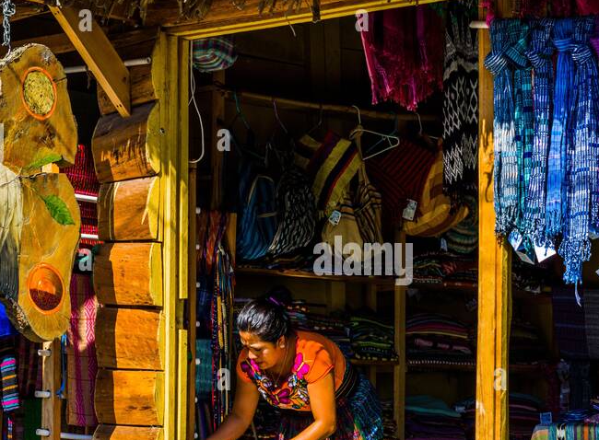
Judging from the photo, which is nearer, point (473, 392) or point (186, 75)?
point (186, 75)

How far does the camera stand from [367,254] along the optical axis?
931cm

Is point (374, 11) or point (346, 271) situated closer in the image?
point (374, 11)

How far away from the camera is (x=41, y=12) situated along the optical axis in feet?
25.0

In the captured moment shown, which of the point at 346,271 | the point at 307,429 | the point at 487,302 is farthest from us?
the point at 346,271

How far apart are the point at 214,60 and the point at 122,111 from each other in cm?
82

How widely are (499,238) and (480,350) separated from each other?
51 centimetres

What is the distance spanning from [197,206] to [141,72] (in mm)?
1528

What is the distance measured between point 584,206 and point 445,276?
11.8 ft

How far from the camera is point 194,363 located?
23.9ft

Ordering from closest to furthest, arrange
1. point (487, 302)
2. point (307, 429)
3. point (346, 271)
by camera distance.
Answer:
point (487, 302), point (307, 429), point (346, 271)

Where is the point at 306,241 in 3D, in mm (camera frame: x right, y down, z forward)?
(44, 136, 8921)

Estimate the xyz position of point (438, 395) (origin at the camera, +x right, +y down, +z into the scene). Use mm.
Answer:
(992, 1256, 10081)

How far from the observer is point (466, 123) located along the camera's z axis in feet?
23.7

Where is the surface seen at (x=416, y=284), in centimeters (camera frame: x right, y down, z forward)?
(80, 45, 973)

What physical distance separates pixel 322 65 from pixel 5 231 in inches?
157

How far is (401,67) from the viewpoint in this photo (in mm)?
7375

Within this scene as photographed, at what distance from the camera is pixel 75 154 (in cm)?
661

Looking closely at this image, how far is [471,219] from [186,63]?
3.21m

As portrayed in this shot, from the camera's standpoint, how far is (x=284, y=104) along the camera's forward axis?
30.8 feet

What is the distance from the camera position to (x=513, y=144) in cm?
628

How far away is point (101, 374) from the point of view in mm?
7374
